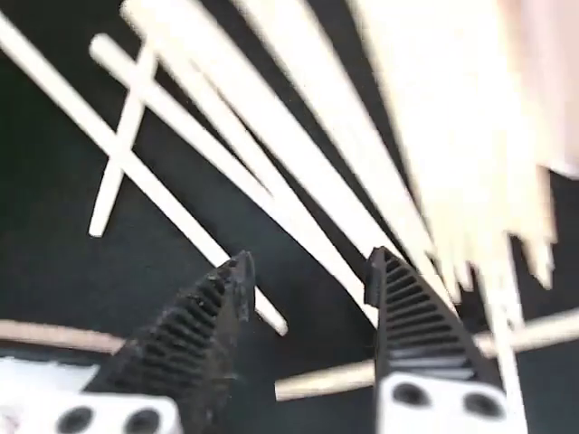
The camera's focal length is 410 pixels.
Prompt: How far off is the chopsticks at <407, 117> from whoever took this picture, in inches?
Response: 6 inches.

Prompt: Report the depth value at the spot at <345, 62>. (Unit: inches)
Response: 5 inches.

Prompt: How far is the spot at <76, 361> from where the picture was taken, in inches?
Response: 6 inches.

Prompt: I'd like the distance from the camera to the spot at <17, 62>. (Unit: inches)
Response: 5 inches.

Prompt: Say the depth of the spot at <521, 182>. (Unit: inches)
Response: 6 inches.

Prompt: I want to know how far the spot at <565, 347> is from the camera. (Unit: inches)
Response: 8 inches.

